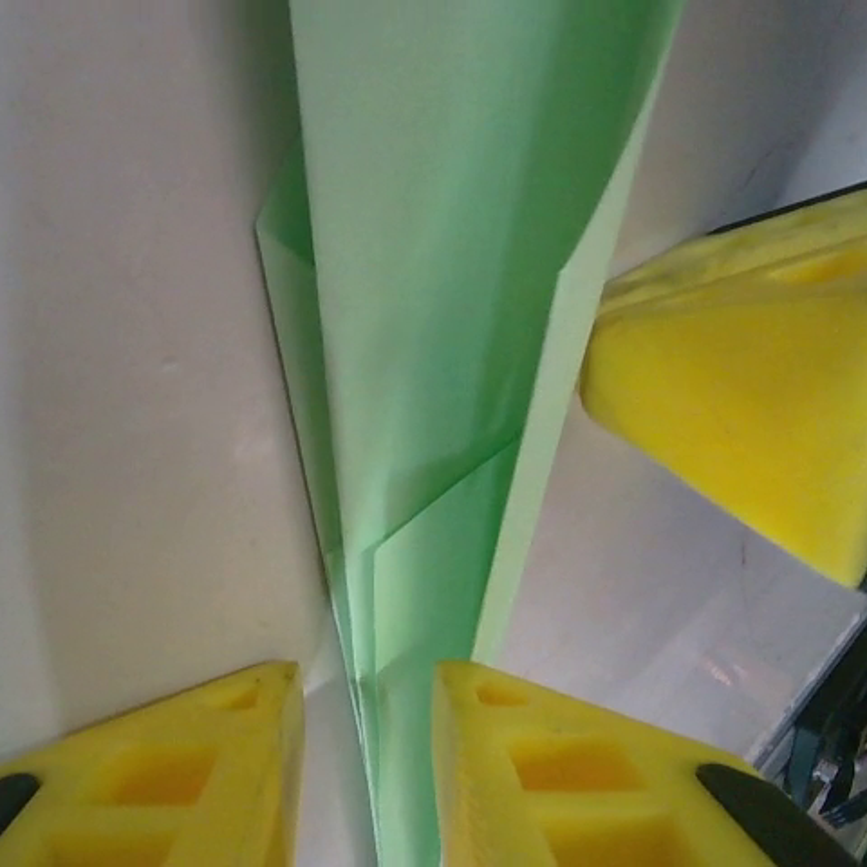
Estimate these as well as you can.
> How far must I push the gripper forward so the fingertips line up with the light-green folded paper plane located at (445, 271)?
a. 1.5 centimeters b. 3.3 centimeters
a
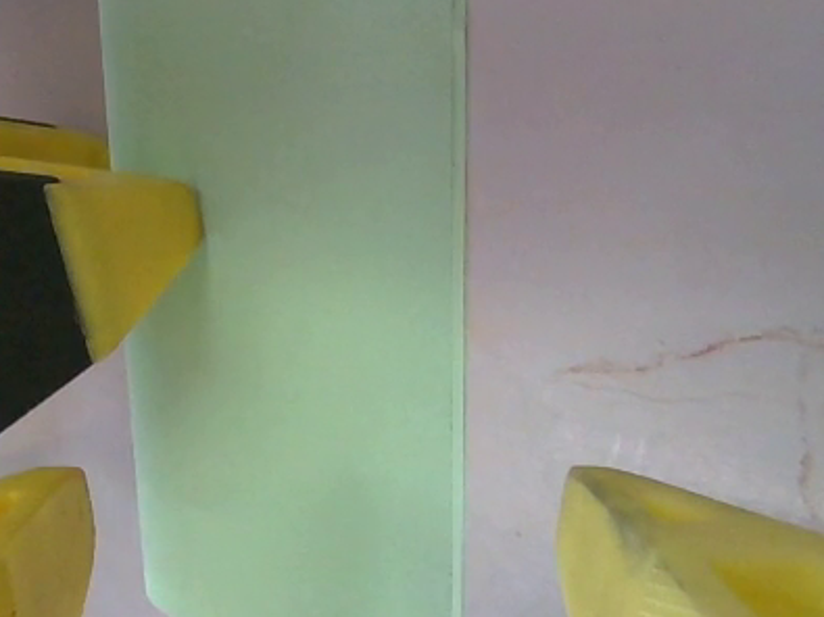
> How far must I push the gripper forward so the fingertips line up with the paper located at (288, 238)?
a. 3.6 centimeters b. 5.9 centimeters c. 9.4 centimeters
c
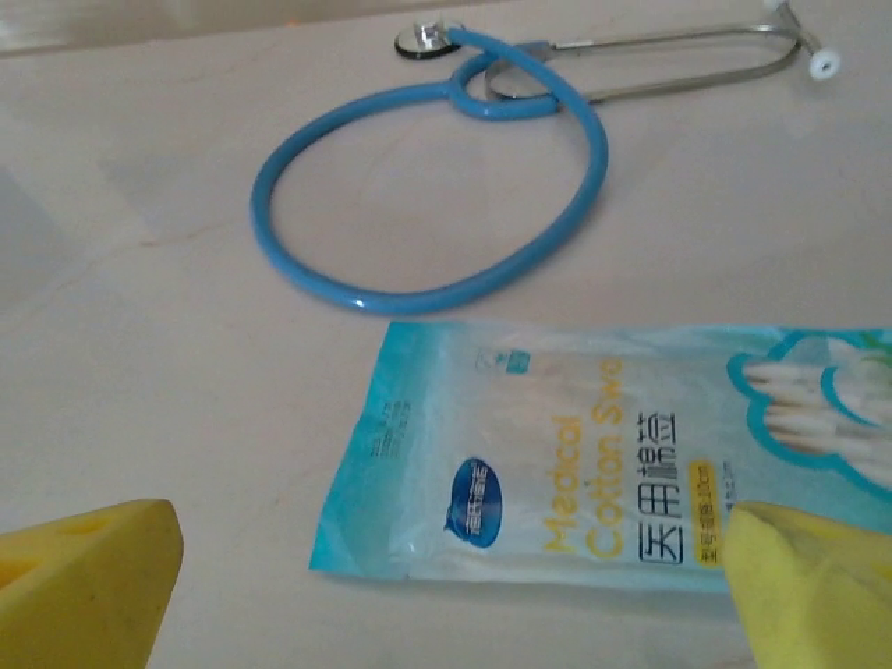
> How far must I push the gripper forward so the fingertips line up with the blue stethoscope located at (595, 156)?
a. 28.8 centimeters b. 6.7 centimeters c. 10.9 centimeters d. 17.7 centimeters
d
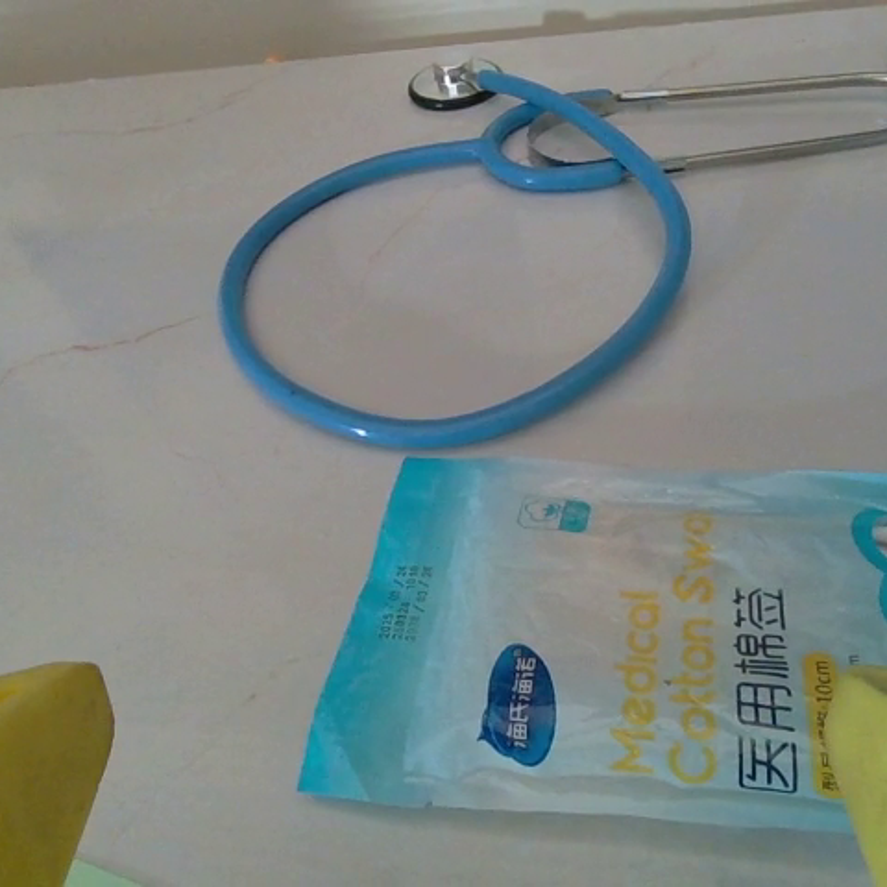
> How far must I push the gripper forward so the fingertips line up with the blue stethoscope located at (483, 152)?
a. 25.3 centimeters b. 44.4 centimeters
a
